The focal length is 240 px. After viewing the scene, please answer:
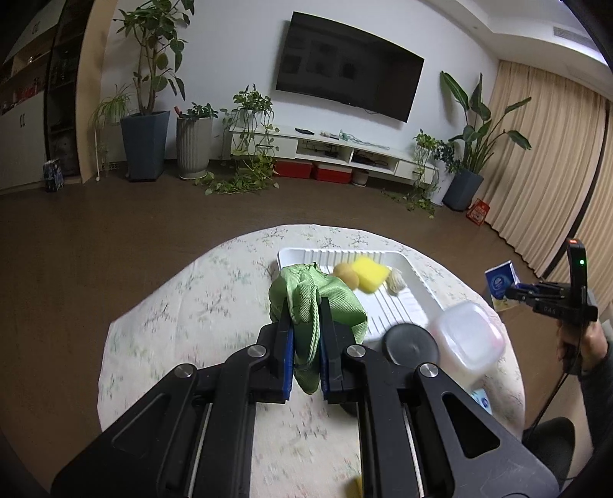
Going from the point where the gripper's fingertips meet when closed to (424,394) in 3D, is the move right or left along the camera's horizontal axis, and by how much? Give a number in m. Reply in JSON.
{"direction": "right", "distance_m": 0.034}

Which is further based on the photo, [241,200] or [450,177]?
[450,177]

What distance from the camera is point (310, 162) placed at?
6.559 feet

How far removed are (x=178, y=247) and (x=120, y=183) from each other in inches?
42.76

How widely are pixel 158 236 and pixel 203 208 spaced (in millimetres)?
376

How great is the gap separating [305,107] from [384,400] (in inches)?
85.39

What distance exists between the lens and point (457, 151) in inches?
87.82

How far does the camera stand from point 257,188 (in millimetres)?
1720

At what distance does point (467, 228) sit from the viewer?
2123mm

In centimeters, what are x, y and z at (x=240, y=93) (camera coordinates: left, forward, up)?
(47.8, 146.1, 112.9)

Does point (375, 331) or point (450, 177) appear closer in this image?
point (375, 331)

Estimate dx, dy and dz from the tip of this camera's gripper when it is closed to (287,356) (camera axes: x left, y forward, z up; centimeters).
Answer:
(0.6, -5.6, -0.3)

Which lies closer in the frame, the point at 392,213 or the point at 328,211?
the point at 328,211

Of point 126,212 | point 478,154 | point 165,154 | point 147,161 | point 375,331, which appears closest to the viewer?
point 375,331

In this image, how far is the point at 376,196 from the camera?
2107mm

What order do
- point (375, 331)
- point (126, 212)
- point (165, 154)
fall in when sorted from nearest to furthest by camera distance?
point (375, 331)
point (126, 212)
point (165, 154)

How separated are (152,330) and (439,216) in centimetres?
251.4

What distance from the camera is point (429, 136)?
6.319 feet

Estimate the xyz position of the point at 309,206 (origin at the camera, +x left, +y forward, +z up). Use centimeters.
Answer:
(-3.5, 165.5, 27.2)

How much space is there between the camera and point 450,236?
72.07 inches

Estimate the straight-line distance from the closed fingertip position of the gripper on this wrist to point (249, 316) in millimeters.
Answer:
210

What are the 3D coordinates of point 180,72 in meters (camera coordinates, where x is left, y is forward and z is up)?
(0.991, 1.322, 1.379)

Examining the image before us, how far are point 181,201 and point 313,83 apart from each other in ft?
4.68

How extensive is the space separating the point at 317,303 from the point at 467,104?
9.501 ft

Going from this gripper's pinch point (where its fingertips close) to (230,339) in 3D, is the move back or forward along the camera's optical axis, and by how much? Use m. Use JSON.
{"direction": "forward", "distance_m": 0.149}

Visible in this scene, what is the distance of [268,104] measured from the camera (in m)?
1.54

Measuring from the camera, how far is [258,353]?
0.07 metres
